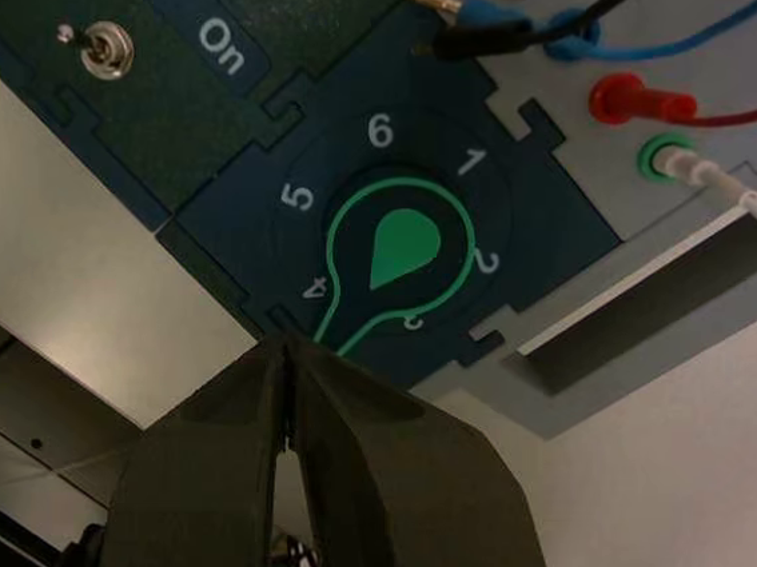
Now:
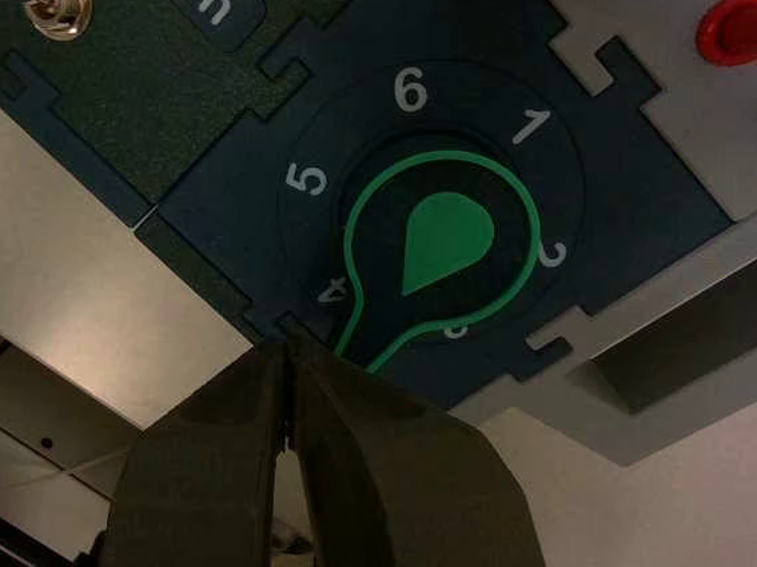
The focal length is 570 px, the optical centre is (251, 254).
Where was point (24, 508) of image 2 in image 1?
[11, 506]
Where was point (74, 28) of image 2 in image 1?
[118, 71]
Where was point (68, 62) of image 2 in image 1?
[111, 96]
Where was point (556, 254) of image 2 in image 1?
[491, 262]
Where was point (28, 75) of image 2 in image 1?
[77, 105]
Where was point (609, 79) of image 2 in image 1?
[528, 129]
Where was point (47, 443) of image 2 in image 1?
[37, 444]
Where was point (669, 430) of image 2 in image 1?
[581, 408]
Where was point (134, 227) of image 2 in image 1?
[155, 231]
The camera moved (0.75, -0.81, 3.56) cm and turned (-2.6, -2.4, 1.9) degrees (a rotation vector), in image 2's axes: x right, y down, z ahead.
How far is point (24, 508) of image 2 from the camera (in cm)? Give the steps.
Same point in image 1: (11, 506)
Lens distortion: small
Without the rotation = (11, 506) rotated by (2.6, 2.4, -1.9) degrees = (51, 479)
Disparity in y = 479 − 508 = -29 px
Pixels from centre = 479 − 254 = 225 px
Depth = (focal length × move down − pixels from centre × move ahead) / disparity = (570 × (-0.81) − 225 × 3.56) / (-29) = (-461.7 − 801) / (-29) = -1262.7 / (-29) = 43.5 cm
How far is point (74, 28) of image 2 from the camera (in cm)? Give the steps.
Same point in image 1: (118, 71)
Lens distortion: small
Without the rotation = (118, 71) rotated by (2.6, 2.4, -1.9) degrees = (135, 48)
Disparity in x = 135 − 74 = 61 px
Pixels from centre = 135 − 251 = -116 px
Depth = (focal length × move right − pixels from centre × move ahead) / disparity = (570 × 0.75 − (-116) × 3.56) / 61 = (427.5 − (-412.96)) / 61 = 840.46 / 61 = 13.8 cm
